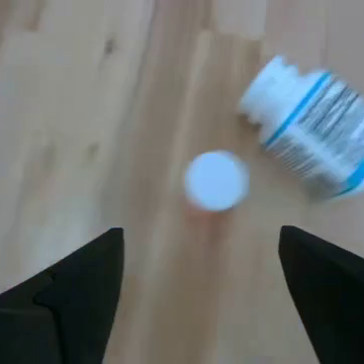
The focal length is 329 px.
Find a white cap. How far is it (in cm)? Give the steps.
Position in the image: (216, 181)
Endpoints: (216, 151), (216, 210)
Apparent size = 210 - 151 = 59 px
Physical size ≈ 2.7 cm
Depth = focal length * physical size / apparent size = 329 * 2.7 / 59 = 15.1 cm
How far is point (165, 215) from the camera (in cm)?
20.0
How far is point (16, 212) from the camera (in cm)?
19.8
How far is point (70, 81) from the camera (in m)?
0.219
